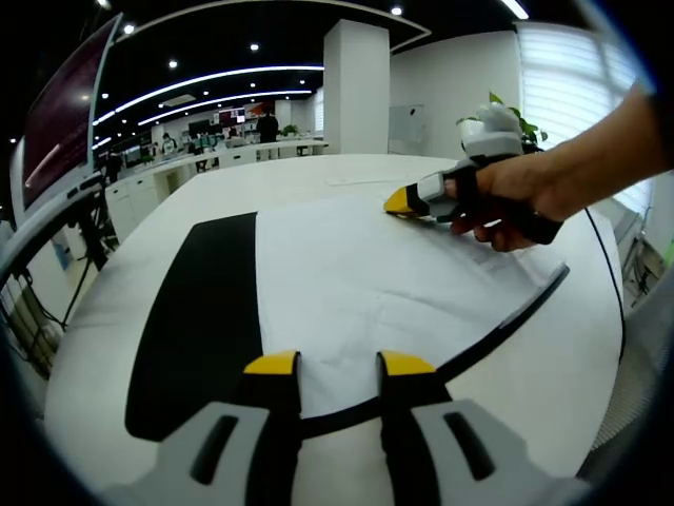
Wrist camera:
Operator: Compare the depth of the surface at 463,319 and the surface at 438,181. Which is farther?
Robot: surface at 438,181
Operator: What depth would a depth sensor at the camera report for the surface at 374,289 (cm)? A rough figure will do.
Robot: 17
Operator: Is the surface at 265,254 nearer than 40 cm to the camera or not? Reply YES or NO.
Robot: YES
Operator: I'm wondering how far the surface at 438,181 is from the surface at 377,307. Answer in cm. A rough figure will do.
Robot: 13
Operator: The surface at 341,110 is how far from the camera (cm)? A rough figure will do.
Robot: 232
